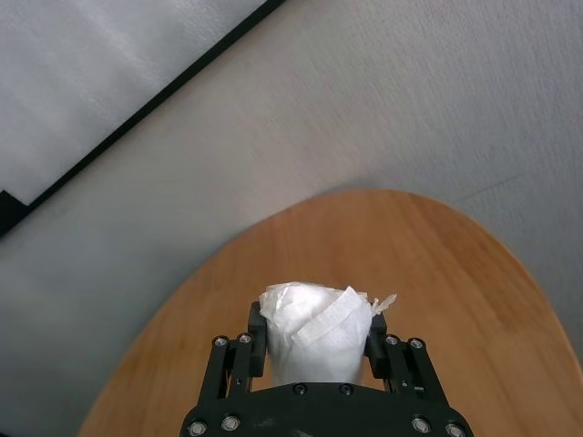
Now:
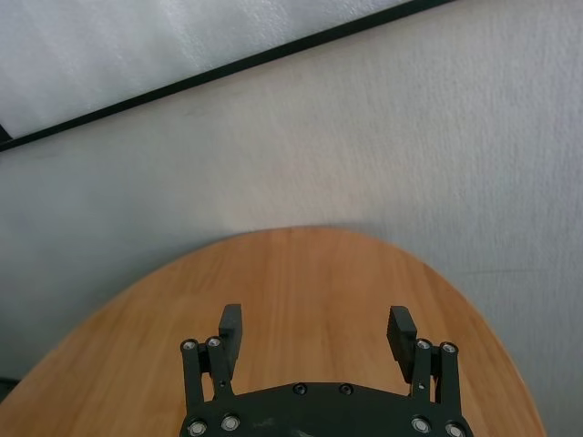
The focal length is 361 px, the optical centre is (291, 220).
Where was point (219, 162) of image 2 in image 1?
[206, 167]
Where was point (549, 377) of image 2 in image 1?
[582, 276]
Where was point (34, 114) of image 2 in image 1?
[37, 176]
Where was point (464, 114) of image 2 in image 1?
[402, 47]
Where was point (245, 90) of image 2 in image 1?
[206, 93]
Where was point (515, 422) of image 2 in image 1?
[513, 291]
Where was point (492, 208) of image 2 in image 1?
[462, 127]
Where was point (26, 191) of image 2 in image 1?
[52, 252]
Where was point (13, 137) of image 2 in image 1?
[26, 204]
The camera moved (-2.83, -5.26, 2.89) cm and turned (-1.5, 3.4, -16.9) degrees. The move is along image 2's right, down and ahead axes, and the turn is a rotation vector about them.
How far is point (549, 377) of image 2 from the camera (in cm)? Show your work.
In image 1: (582, 276)
Lens distortion: small
Without the rotation = (582, 276) rotated by (1.5, -3.4, 16.9) degrees = (521, 339)
Shift in y = 339 - 377 = -38 px
Pixels from centre = 339 - 220 = 119 px
Depth = (focal length * move down - pixels from centre * move ahead) / shift = (361 * (-5.26) - 119 * 2.89) / (-38) = (-1898.86 - 343.91) / (-38) = -2242.77 / (-38) = 59.0 cm
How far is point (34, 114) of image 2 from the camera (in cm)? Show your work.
In image 1: (37, 176)
Lens distortion: small
Without the rotation = (37, 176) rotated by (1.5, -3.4, 16.9) degrees = (29, 85)
Shift in y = 85 - 114 = -29 px
Pixels from centre = 85 - 220 = -135 px
Depth = (focal length * move down - pixels from centre * move ahead) / shift = (361 * (-5.26) - (-135) * 2.89) / (-29) = (-1898.86 - (-390.15)) / (-29) = -1508.71 / (-29) = 52.0 cm
